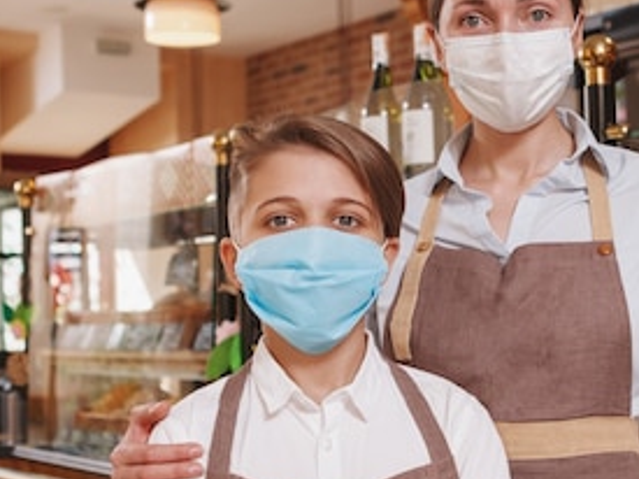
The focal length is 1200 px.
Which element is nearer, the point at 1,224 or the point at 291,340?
the point at 291,340

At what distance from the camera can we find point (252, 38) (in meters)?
9.82

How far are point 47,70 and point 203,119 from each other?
1.55 metres

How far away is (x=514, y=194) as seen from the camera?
146 centimetres

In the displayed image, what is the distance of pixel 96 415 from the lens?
12.4ft

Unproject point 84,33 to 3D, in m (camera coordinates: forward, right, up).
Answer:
(9.25, -1.71, 1.51)

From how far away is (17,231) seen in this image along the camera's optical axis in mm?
5309

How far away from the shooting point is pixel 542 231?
1409 millimetres

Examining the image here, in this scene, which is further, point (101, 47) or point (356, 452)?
point (101, 47)

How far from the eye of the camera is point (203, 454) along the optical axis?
1.24 m

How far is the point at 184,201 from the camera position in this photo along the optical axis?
3490mm

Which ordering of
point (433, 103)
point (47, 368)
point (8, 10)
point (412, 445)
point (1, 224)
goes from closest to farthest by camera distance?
point (412, 445) < point (433, 103) < point (47, 368) < point (1, 224) < point (8, 10)

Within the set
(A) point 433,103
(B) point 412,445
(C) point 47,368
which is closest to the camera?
(B) point 412,445

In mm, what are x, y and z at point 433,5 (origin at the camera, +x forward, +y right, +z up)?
(1481, 140, 285)

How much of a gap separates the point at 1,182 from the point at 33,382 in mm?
1217

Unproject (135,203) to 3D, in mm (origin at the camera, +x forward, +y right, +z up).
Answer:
(3699, -544, 105)

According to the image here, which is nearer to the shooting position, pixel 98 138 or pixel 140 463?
pixel 140 463

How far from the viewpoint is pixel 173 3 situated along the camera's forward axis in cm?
511

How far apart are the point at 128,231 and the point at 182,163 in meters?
0.34

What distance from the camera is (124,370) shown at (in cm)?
369

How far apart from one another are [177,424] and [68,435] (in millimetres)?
2764

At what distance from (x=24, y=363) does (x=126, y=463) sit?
3014 mm

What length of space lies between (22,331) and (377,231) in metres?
3.12
